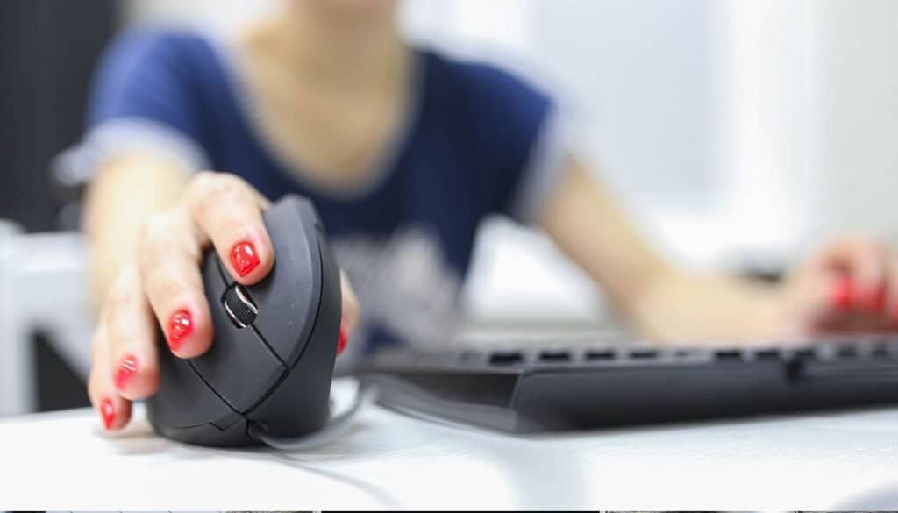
A straight line from the black vertical computer mouse at (260, 345) to the navy blue t-shirt at (407, 187) would be 0.722 metres long.
Between the black vertical computer mouse and the navy blue t-shirt, the one that comes first in depth is the black vertical computer mouse.
Looking through the camera, point (312, 309) is about 0.491 metres away.
Comparing point (232, 84) and point (557, 407), the more distant object is point (232, 84).
The camera's distance to point (376, 135) comes out to 1.219 metres.
The direct distance between point (312, 309) and point (557, 407) works out to 0.100 metres.
